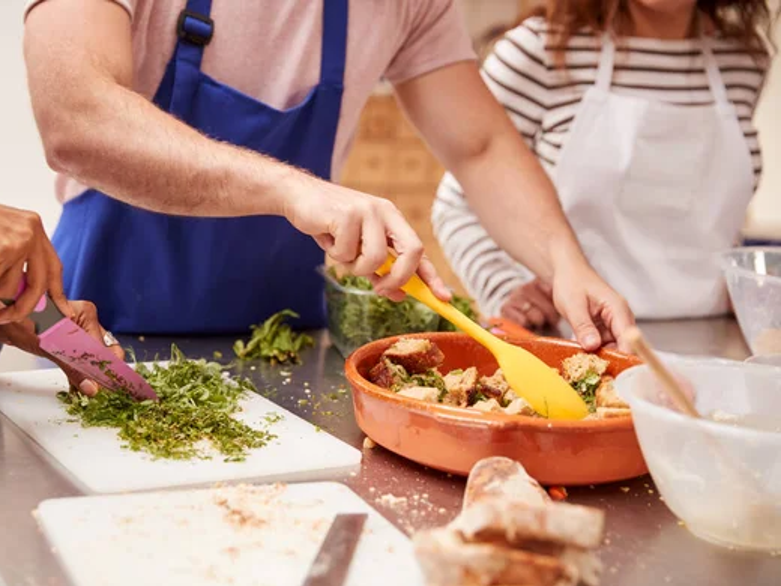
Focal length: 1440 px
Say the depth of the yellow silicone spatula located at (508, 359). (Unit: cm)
135.3
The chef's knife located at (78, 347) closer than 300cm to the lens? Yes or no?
yes
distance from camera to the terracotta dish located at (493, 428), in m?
1.219
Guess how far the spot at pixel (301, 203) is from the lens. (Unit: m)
1.373
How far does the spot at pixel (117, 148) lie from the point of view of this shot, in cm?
143.7
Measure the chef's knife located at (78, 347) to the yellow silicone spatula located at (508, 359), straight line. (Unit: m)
0.410
